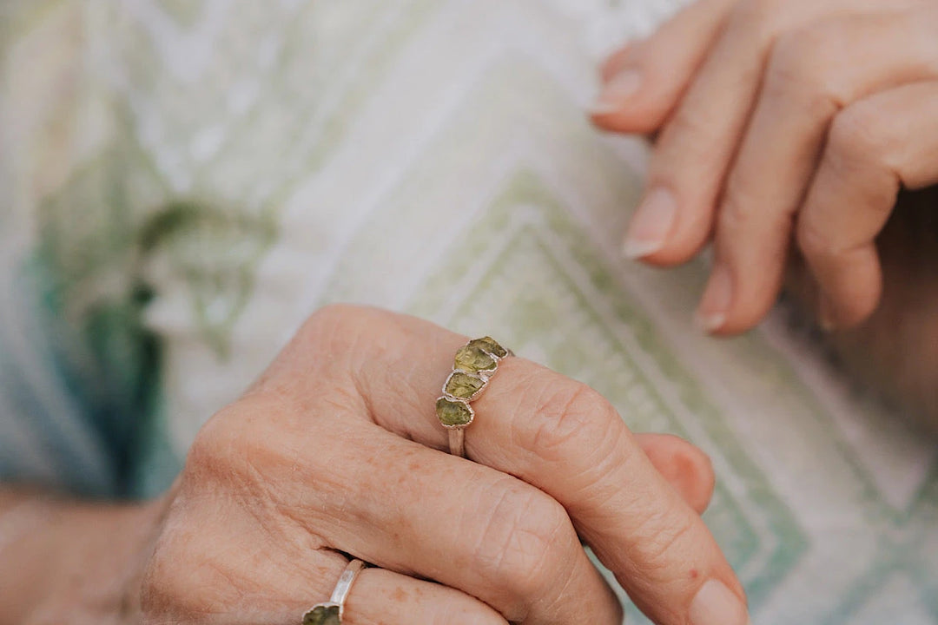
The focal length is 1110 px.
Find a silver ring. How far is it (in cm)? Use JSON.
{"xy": [467, 387], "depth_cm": 17.3}
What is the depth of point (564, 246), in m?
0.24
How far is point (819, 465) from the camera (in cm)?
23.4
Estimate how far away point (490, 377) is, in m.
0.18
